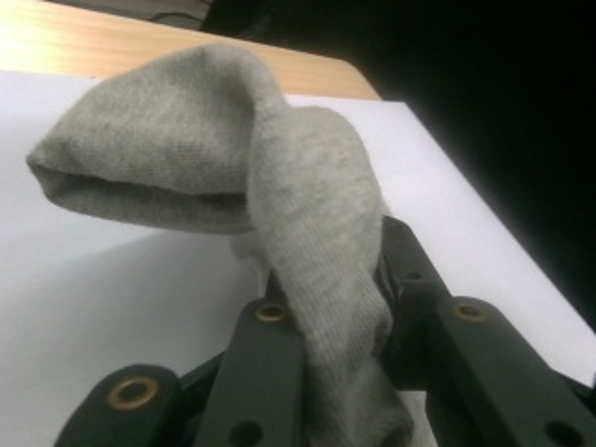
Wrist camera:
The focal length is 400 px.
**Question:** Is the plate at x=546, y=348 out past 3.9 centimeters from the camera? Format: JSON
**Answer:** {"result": null}

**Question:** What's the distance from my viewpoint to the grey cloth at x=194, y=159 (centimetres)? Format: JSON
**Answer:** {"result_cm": 8.6}

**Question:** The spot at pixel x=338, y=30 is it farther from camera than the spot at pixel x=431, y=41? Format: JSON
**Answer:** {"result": true}

